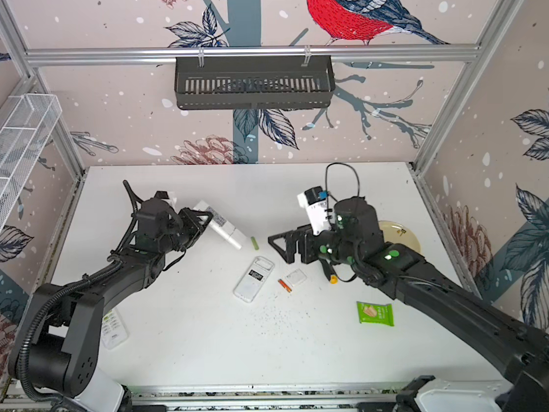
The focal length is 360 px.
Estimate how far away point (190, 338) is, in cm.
86.7
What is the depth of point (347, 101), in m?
1.09
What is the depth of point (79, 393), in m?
0.47
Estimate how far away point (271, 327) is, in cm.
88.2
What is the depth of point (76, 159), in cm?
121.5
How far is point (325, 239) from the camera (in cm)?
68.9
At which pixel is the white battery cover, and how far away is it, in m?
(296, 276), 0.981 m
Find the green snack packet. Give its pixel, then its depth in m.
(368, 313), 0.889 m
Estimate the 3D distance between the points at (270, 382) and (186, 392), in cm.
19.2
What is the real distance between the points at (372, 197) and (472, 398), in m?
0.69
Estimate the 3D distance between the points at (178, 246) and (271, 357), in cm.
34.6
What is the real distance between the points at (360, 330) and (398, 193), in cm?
49.7
